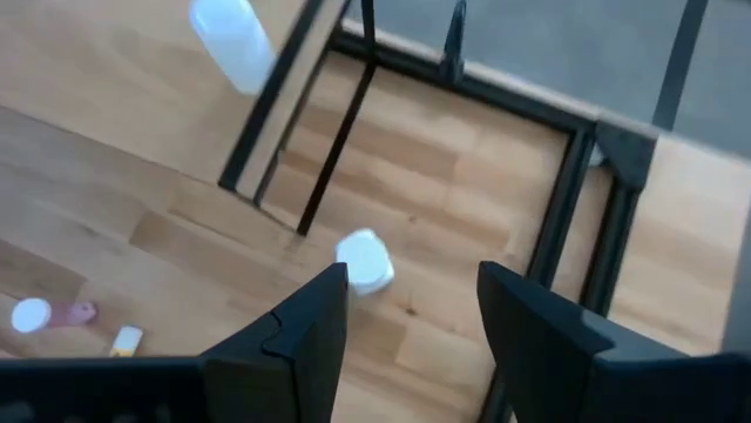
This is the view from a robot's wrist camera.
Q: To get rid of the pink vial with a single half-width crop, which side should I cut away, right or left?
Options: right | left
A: left
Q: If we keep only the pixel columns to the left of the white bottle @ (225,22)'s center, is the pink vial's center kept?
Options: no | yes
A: yes
